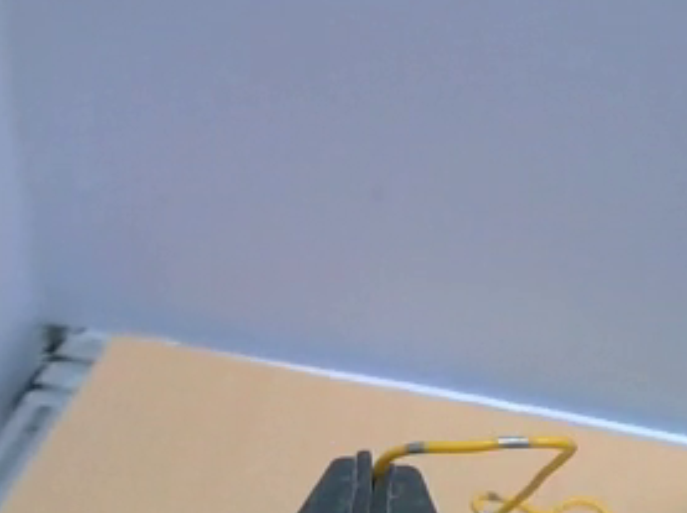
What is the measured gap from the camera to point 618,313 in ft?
1.865

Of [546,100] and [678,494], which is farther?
[678,494]

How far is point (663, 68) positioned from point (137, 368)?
356 millimetres

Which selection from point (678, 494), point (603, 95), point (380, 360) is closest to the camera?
point (603, 95)

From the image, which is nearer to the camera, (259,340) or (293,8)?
(293,8)

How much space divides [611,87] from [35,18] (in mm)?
308

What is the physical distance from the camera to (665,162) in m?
0.516

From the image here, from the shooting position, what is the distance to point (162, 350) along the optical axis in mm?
633

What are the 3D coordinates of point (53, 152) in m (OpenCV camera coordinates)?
(-0.169, -0.059, 0.594)

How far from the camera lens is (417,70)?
0.520 meters

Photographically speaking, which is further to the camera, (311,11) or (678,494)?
(678,494)

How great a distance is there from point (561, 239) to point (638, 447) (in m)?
0.148

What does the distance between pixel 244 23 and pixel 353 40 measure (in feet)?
0.190

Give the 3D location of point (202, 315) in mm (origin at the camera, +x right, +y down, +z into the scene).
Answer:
(-90, 39, 635)

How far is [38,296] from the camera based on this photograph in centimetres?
65.1

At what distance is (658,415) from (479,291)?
0.144 meters

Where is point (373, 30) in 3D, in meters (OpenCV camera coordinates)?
(0.016, -0.114, 0.514)

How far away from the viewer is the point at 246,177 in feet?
1.887

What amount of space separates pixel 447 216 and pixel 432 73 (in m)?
0.085

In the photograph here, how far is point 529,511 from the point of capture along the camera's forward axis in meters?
0.527

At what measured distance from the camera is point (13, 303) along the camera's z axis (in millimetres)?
620

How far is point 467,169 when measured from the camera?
542 millimetres

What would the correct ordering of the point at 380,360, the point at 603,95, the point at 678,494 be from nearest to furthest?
1. the point at 603,95
2. the point at 678,494
3. the point at 380,360
